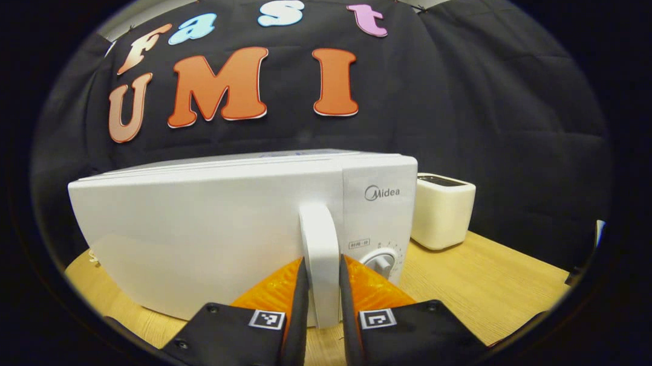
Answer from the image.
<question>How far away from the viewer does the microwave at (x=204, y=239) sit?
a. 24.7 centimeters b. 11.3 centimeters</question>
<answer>b. 11.3 centimeters</answer>
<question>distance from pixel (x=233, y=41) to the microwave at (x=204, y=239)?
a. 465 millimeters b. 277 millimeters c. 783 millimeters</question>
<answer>c. 783 millimeters</answer>
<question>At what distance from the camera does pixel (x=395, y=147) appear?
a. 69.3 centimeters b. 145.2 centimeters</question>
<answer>a. 69.3 centimeters</answer>
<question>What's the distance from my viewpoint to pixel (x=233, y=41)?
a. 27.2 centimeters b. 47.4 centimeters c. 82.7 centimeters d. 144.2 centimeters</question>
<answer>b. 47.4 centimeters</answer>
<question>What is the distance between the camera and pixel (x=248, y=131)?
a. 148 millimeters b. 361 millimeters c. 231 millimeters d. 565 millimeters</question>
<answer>d. 565 millimeters</answer>
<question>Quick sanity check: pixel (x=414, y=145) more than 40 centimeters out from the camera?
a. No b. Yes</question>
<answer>b. Yes</answer>
